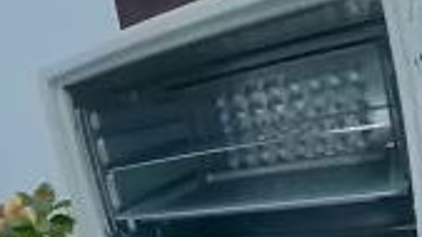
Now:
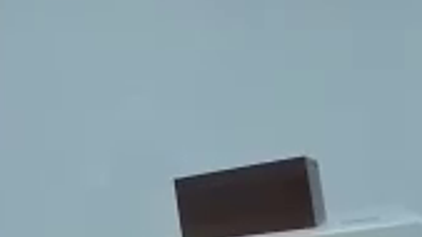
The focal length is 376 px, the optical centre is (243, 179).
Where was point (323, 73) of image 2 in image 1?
out of view
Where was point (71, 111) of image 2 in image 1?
out of view
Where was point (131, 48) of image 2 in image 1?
out of view
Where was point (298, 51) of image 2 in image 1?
out of view
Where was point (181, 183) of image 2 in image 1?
out of view
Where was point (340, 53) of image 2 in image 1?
out of view
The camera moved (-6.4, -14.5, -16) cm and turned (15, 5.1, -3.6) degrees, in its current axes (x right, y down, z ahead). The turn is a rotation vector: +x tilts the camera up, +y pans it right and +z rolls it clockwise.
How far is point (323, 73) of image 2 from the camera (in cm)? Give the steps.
In image 1: out of view, so can't triangulate
Depth ≈ 148.0 cm
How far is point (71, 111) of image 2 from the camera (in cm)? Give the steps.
In image 1: out of view, so can't triangulate
Depth ≈ 132.0 cm
